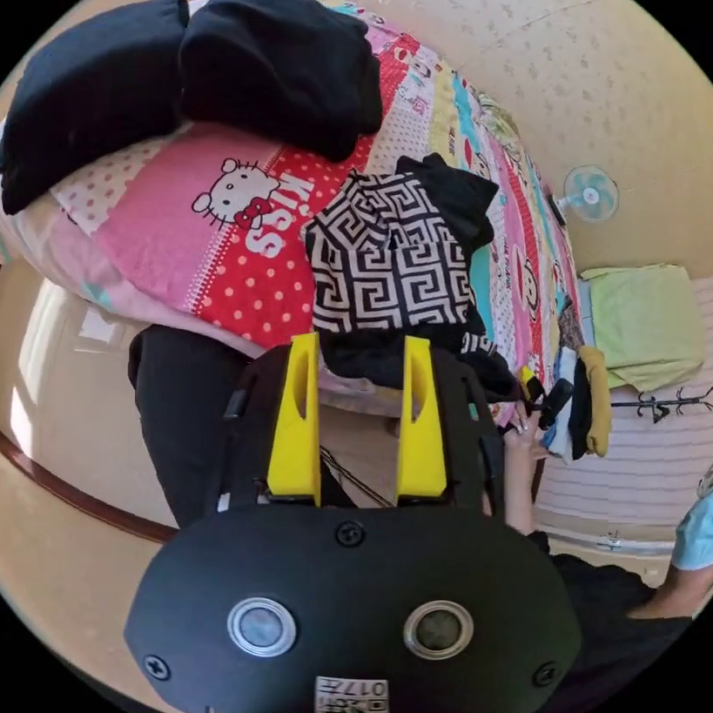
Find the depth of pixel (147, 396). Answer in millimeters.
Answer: The camera is separated from pixel (147, 396) by 209 mm.
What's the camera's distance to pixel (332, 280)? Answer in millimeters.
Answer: Relative to the camera, pixel (332, 280) sits at a depth of 250 mm.
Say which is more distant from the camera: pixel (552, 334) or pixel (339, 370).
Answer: Of pixel (552, 334) and pixel (339, 370), the one with the larger depth is pixel (552, 334).
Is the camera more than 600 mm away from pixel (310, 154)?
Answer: no
